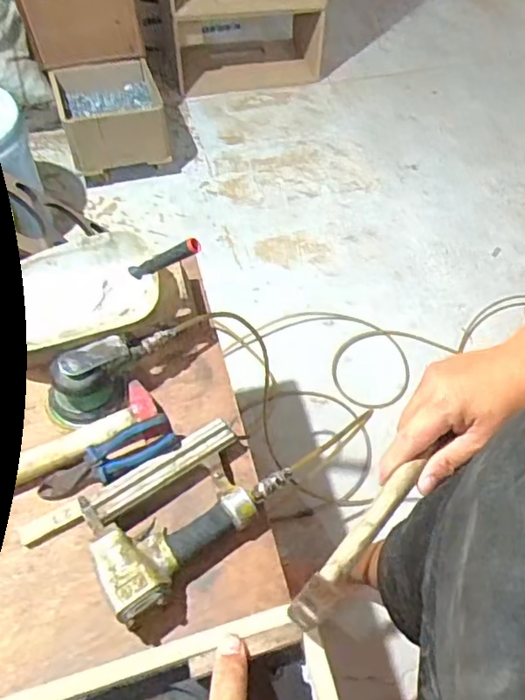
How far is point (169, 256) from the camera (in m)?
0.762
